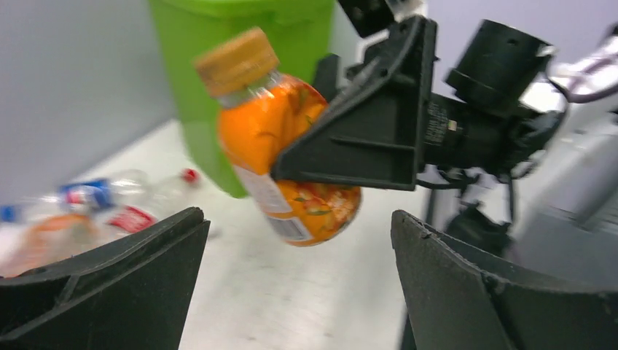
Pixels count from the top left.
Input: Swinging the camera right or left: which one points it more away from the lime-green bin near x=196, y=23?
a) left b) right
Output: b) right
Input: If a hand at the photo's centre retreats from the lime-green bin near x=196, y=23, does it go left or right?
a) left b) right
Output: b) right
